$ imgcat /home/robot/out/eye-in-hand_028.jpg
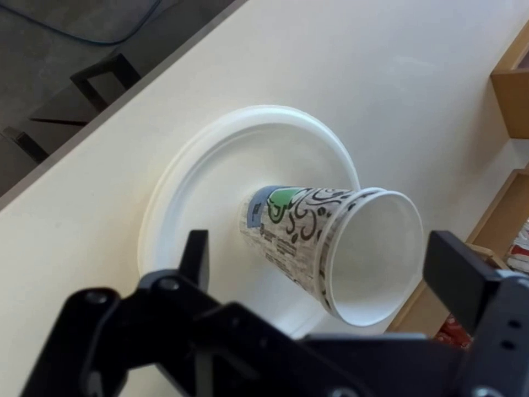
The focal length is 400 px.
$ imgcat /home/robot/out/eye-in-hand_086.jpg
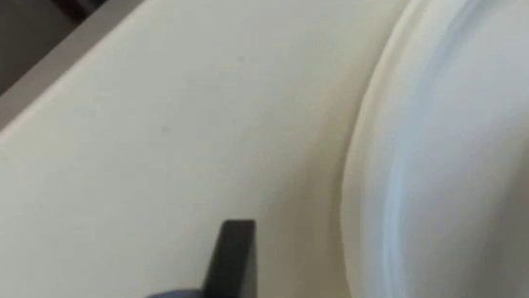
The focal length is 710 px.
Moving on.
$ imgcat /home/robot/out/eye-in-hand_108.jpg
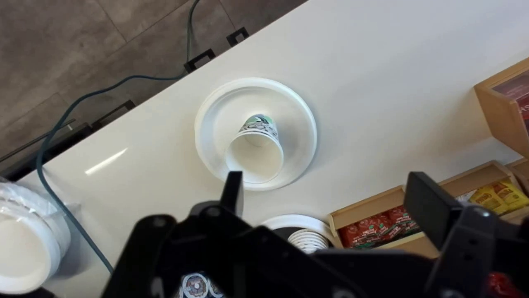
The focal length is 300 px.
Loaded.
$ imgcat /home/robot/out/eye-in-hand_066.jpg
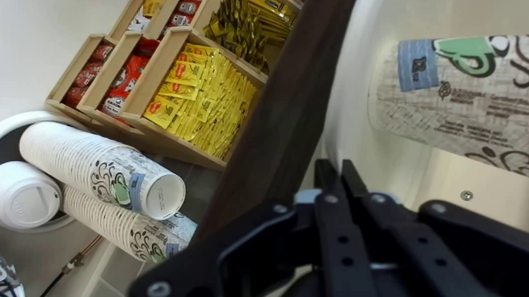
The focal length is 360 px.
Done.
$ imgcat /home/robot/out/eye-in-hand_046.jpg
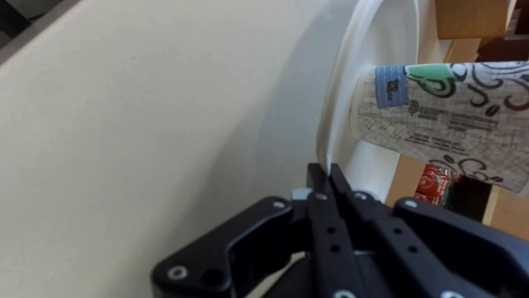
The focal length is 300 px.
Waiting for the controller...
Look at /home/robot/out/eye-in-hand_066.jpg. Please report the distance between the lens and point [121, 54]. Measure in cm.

62.6

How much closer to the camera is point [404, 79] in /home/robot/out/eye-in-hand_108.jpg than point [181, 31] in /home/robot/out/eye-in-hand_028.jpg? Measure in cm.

64.5

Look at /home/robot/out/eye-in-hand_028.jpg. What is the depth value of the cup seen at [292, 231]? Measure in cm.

27.1

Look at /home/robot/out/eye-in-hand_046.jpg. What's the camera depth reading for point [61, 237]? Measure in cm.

13.9

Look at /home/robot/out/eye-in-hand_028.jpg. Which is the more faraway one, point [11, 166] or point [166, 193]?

point [11, 166]

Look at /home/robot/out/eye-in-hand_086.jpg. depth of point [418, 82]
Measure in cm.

21.0

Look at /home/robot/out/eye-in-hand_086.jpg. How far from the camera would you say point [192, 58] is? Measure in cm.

20.2

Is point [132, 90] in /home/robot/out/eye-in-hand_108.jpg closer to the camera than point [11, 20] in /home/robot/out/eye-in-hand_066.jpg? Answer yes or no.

No.

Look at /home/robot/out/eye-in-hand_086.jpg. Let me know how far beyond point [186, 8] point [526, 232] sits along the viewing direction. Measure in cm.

6.5

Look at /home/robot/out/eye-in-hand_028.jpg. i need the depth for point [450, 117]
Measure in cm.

49.4

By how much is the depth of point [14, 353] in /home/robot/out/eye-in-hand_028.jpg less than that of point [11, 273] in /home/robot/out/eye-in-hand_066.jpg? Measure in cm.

24.1

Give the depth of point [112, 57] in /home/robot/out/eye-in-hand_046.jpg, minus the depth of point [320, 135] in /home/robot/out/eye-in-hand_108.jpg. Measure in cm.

-42.4

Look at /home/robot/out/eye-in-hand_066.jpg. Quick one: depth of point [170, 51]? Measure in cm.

54.6

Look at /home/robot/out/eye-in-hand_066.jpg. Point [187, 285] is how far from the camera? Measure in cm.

8.8

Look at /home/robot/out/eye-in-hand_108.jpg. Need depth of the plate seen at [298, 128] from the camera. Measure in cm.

55.6

